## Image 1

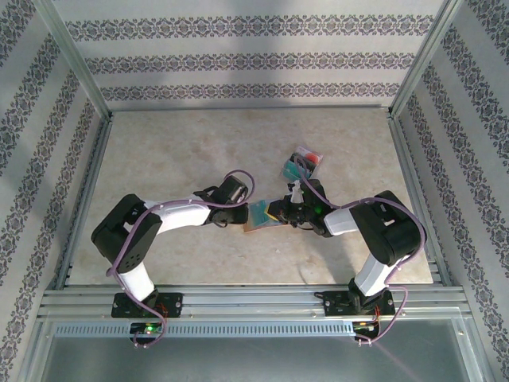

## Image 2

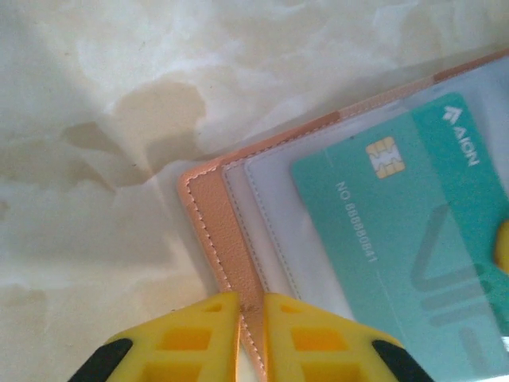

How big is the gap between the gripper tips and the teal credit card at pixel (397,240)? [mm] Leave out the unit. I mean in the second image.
50

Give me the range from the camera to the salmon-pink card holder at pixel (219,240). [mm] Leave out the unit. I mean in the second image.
97

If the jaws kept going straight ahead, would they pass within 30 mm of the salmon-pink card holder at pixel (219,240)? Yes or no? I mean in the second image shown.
yes

